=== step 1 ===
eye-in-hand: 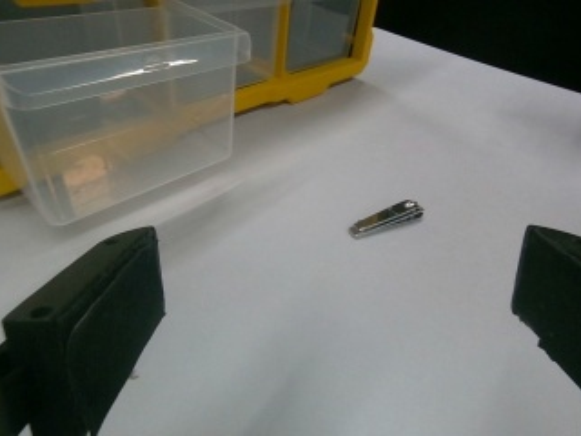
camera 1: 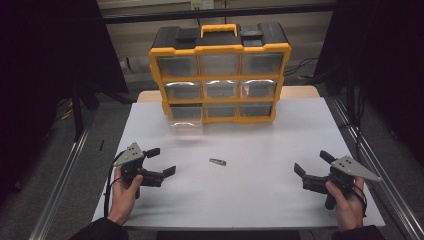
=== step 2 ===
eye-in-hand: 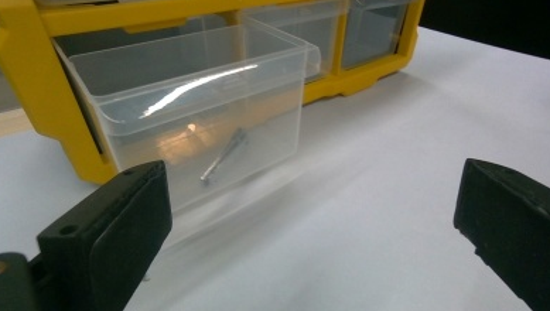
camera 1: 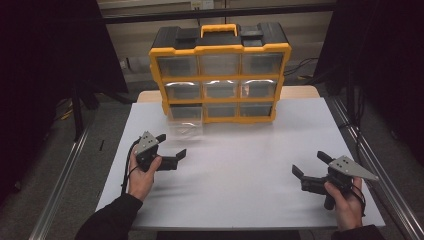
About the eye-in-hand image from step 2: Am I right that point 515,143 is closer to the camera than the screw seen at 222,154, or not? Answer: No
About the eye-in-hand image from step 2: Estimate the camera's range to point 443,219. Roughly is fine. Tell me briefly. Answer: The camera is 21 cm from point 443,219.
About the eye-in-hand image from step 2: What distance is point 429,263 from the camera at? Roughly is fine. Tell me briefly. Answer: It's roughly 18 cm from the lens.
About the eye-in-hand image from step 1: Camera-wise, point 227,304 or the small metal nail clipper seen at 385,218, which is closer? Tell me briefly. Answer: Pretty sure it's point 227,304.
